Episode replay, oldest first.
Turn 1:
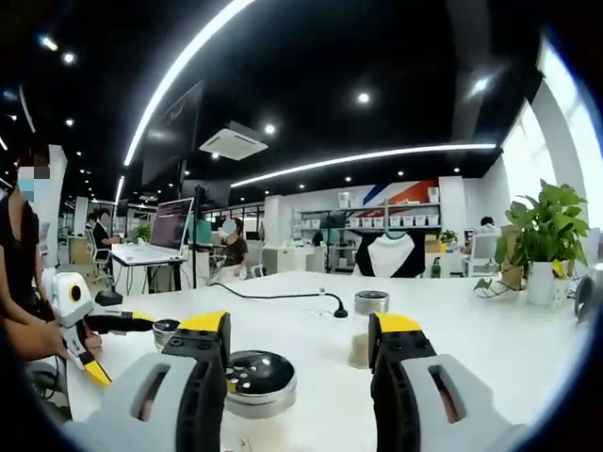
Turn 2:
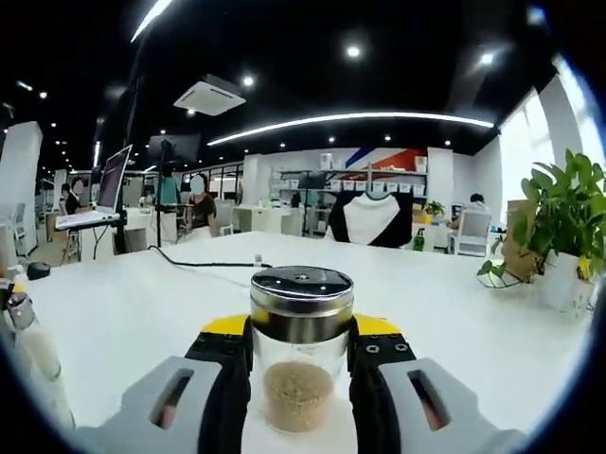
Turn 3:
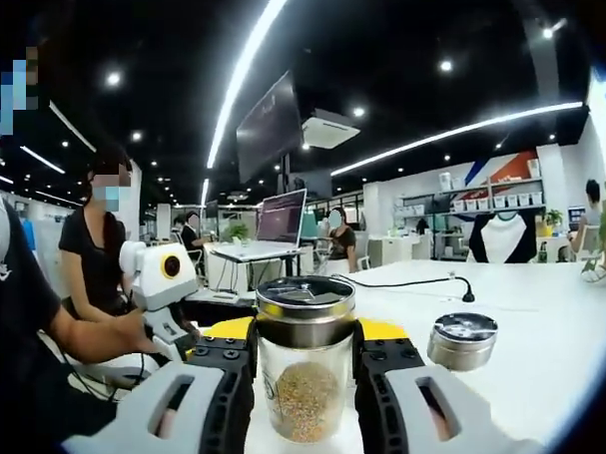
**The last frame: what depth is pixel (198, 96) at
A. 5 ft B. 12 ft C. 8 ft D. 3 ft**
C. 8 ft

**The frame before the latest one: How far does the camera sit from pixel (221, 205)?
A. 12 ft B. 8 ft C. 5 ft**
B. 8 ft

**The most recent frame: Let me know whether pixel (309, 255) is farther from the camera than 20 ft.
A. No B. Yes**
A. No

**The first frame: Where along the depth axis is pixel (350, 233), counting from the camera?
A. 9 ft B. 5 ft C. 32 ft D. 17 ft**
D. 17 ft

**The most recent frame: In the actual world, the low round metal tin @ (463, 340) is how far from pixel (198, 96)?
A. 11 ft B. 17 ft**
A. 11 ft

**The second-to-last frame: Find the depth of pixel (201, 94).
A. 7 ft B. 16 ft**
A. 7 ft

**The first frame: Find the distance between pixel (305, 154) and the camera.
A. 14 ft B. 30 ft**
A. 14 ft

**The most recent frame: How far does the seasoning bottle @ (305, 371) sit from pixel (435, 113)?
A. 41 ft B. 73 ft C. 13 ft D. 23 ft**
C. 13 ft

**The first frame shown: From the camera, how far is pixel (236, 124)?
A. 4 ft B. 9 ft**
B. 9 ft

